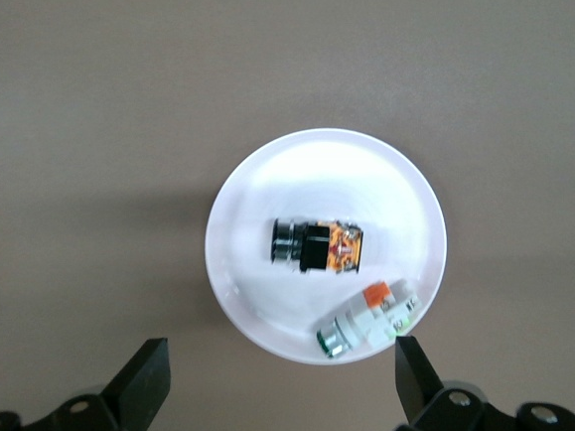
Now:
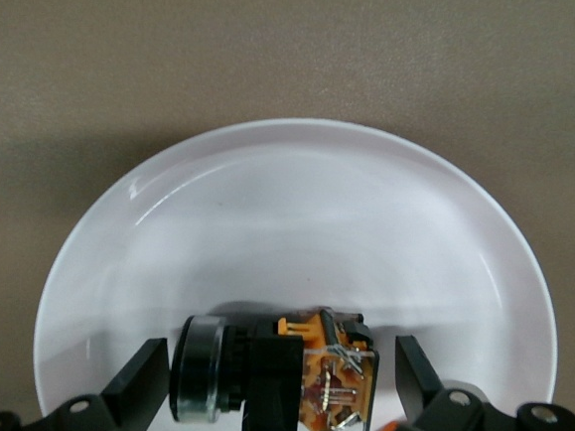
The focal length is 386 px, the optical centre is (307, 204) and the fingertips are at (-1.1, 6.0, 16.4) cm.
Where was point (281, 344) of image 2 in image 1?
[319, 228]
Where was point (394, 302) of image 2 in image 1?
[372, 218]
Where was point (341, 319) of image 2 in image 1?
[346, 222]
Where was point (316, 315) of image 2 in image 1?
[334, 222]
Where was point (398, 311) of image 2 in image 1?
[374, 222]
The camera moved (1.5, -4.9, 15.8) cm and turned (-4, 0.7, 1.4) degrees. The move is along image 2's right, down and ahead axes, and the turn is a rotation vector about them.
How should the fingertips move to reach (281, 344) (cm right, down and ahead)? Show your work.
Match in image 1: (319, 228)
Lens distortion: small
Without the rotation = (319, 228) rotated by (4, -0.7, -1.4) degrees = (315, 201)
Parallax in y = 201 − 344 = -143 px
Pixels from centre = 201 − 204 = -3 px
Depth = (focal length × move down − pixels from centre × move ahead) / parallax = (386 × (-4.9) − (-3) × 15.8) / (-143) = (-1891.4 − (-47.4)) / (-143) = -1844 / (-143) = 12.9 cm
Right of the camera = (x − centre x) × depth / focal length = (281 − 307) × 12.9 / 386 = -0.9 cm
Down from the camera = (y − centre y) × depth / focal length = (344 − 204) × 12.9 / 386 = 4.7 cm
Offset = (right, down, depth) − fingertips = (-0.9, 4.7, 12.9) − (-1.1, 6.0, 16.4) = (0.2, -1.3, -3.5) cm
If I closed now, would that point be between the fingertips? maybe
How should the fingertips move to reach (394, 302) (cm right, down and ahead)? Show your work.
Match in image 1: (372, 218)
Lens distortion: small
Without the rotation = (372, 218) rotated by (4, -0.7, -1.4) degrees = (367, 190)
Parallax in y = 190 − 302 = -112 px
Pixels from centre = 190 − 204 = -14 px
Depth = (focal length × move down − pixels from centre × move ahead) / parallax = (386 × (-4.9) − (-14) × 15.8) / (-112) = (-1891.4 − (-221.2)) / (-112) = -1670.2 / (-112) = 14.9 cm
Right of the camera = (x − centre x) × depth / focal length = (394 − 307) × 14.9 / 386 = 3.4 cm
Down from the camera = (y − centre y) × depth / focal length = (302 − 204) × 14.9 / 386 = 3.8 cm
Offset = (right, down, depth) − fingertips = (3.4, 3.8, 14.9) − (-1.1, 6.0, 16.4) = (4.5, -2.2, -1.5) cm
If I closed now, would that point be between the fingertips? no
